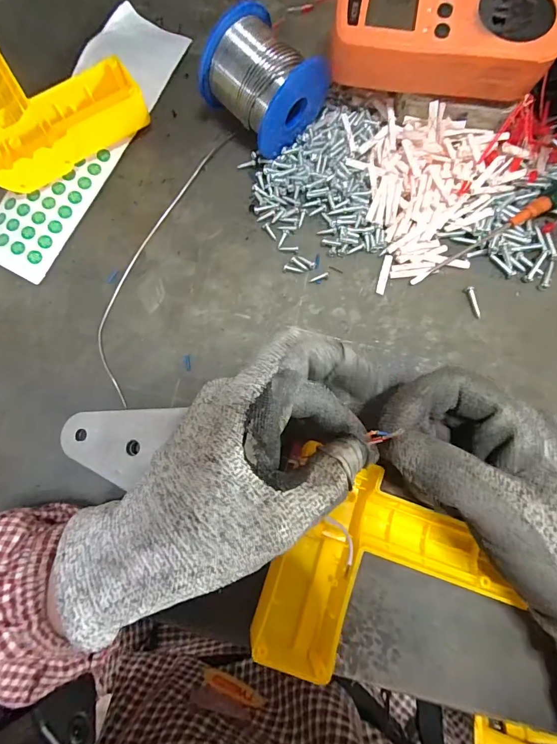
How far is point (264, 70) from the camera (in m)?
0.227
